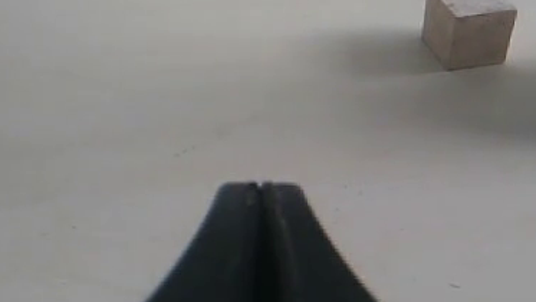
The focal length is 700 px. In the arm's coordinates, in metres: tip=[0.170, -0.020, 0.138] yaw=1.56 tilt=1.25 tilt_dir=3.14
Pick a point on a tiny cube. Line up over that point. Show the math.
Tiny cube: pixel (469, 22)
Where the gripper would land: below the picture
Error right in the picture ≈ 0.119 m
Error up in the picture ≈ 0.260 m
Picture right, in the arm's axes = (cos(yaw), sin(yaw)) = (cos(1.56), sin(1.56)) = (0.011, 1.000)
Picture up, in the arm's axes = (-sin(yaw), cos(yaw)) = (-1.000, 0.011)
Move = error right * picture right + error up * picture up = 0.119 * (0.011, 1.000) + 0.260 * (-1.000, 0.011) = (-0.259, 0.122) m
New position = tip + move = (0.170, -0.020) + (-0.259, 0.122) = (-0.089, 0.102) m
Distance to move = sqrt((-0.259)^2 + 0.122^2) = 0.286 m
Lined up before the move (within 0.02 m)? 0.286 >= 0.02, so no
